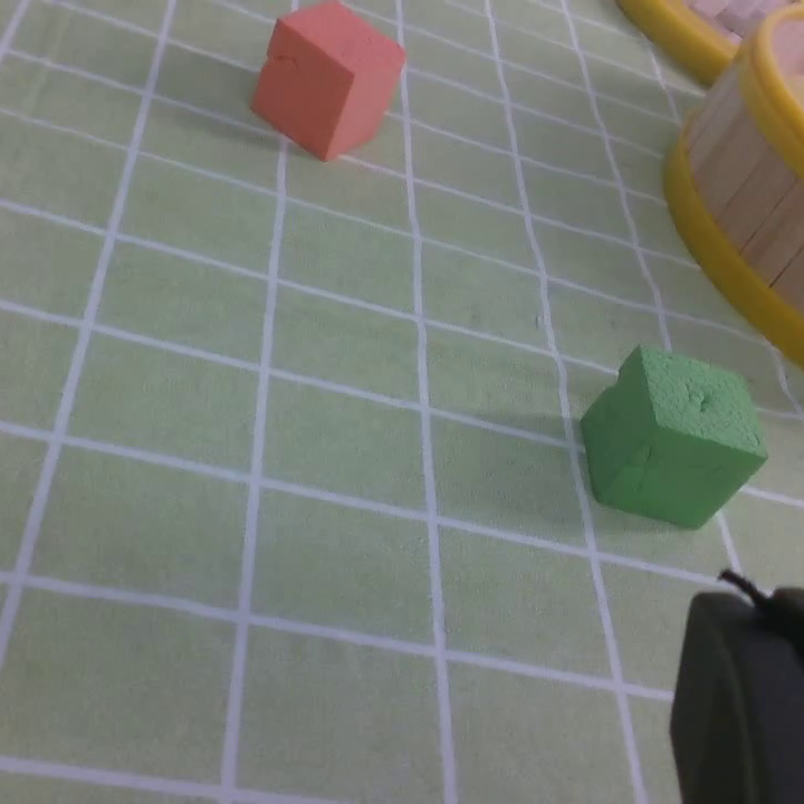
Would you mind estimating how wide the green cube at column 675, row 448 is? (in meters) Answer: The span of the green cube at column 675, row 448 from edge to edge is 0.051 metres.
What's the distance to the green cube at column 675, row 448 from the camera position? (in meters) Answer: The camera's distance to the green cube at column 675, row 448 comes out to 0.272 metres.
